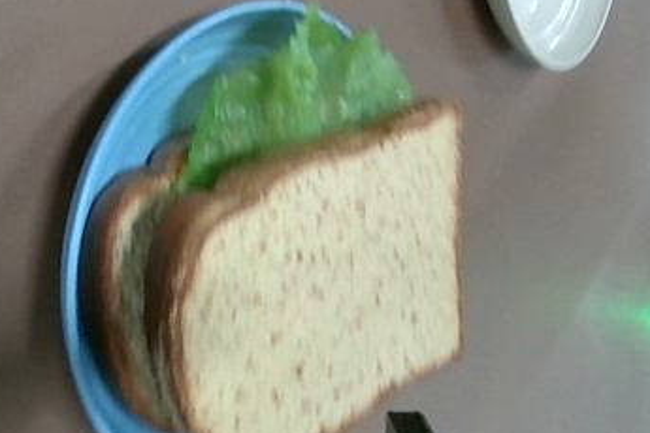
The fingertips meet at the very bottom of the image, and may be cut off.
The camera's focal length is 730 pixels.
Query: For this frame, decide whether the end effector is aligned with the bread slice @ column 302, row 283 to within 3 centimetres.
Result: nope
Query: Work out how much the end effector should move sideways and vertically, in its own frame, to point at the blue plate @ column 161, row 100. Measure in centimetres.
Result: 1.2 centimetres to the left; 7.1 centimetres up
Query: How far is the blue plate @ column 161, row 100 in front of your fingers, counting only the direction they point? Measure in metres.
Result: 0.116 metres
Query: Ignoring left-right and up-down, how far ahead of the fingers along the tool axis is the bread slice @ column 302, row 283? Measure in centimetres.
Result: 9.8 centimetres
